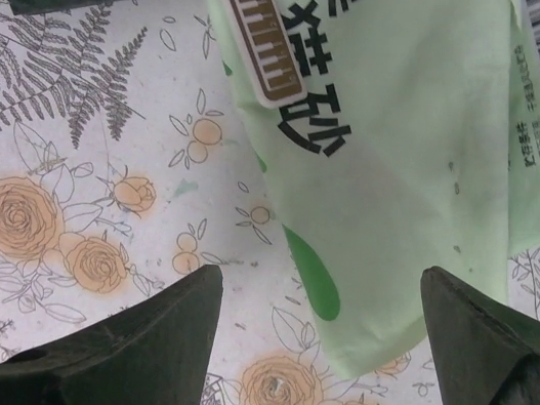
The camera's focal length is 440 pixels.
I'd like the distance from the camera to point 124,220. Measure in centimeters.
21.0 centimeters
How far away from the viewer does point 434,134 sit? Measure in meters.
0.149 meters
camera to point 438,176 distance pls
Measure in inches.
6.1 inches
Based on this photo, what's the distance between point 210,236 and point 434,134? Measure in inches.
4.3 inches
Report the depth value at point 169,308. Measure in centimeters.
10.6 centimeters
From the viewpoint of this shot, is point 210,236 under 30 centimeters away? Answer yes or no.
Yes
